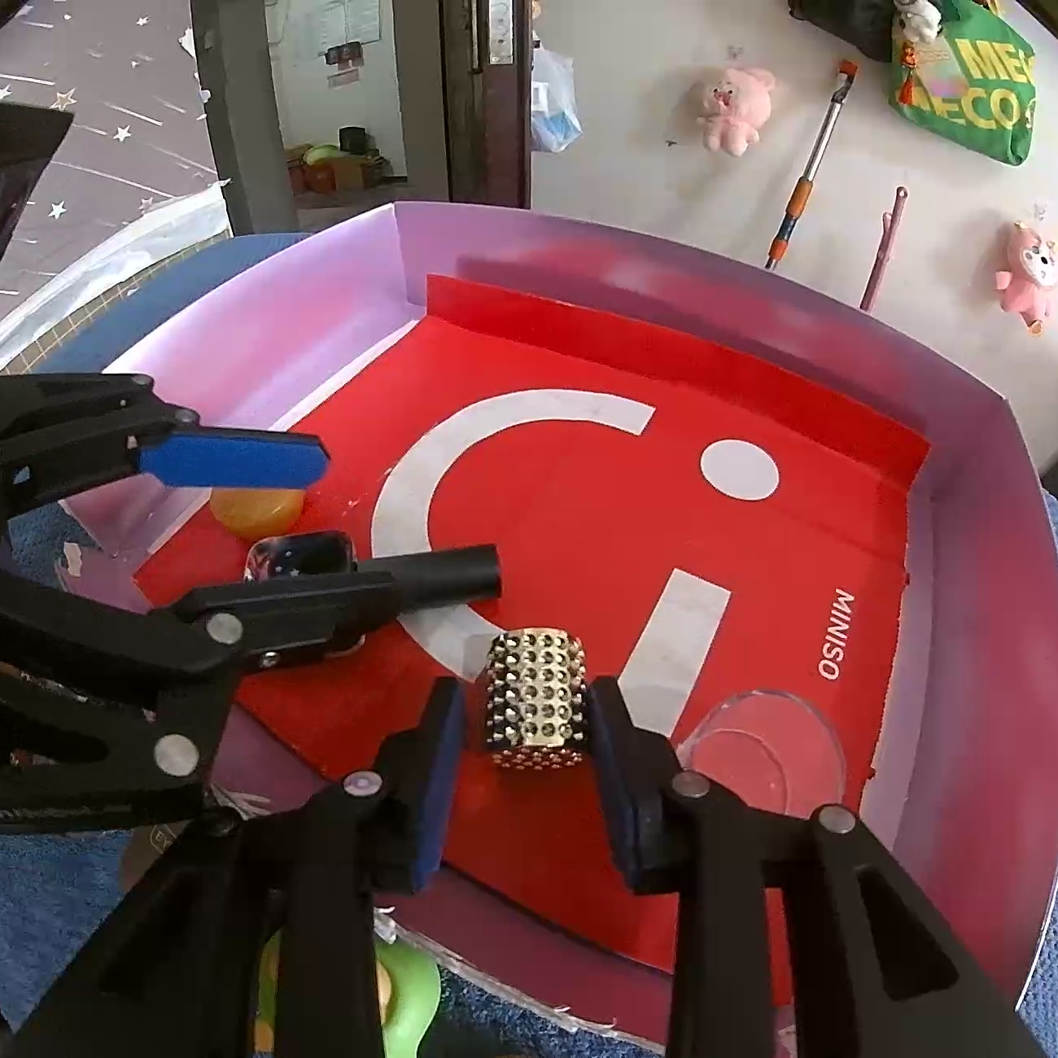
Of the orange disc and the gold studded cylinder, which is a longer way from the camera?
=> the orange disc
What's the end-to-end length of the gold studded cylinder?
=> 3.6 centimetres
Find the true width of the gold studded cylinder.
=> 2.3 centimetres
